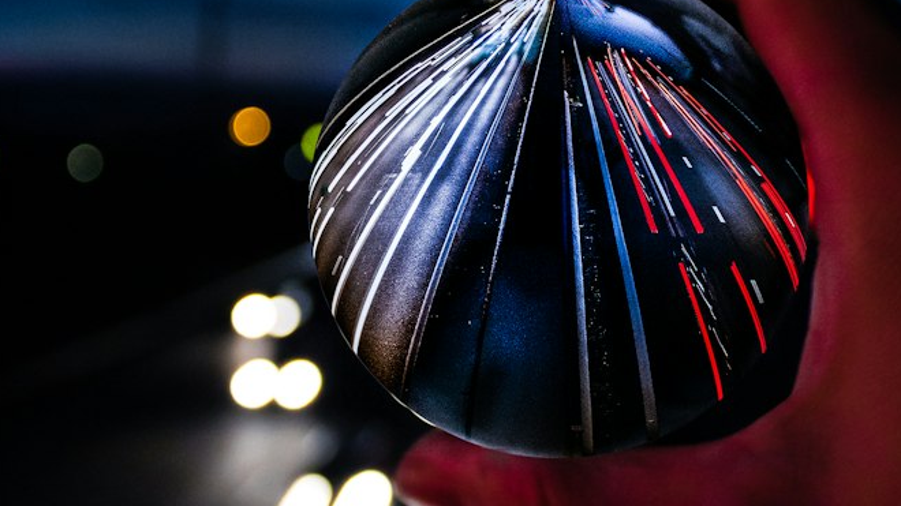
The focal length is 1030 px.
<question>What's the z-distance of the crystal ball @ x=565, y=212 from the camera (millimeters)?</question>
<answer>~149 millimeters</answer>
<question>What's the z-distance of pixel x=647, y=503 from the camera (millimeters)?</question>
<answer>~194 millimeters</answer>
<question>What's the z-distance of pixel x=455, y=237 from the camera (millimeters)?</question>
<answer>~148 millimeters</answer>
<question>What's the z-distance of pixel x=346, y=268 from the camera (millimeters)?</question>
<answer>~155 millimeters</answer>
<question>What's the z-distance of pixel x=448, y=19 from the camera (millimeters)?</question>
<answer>~152 millimeters</answer>
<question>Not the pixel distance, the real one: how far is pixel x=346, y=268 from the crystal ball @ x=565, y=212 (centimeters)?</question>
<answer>~3.5 centimeters</answer>
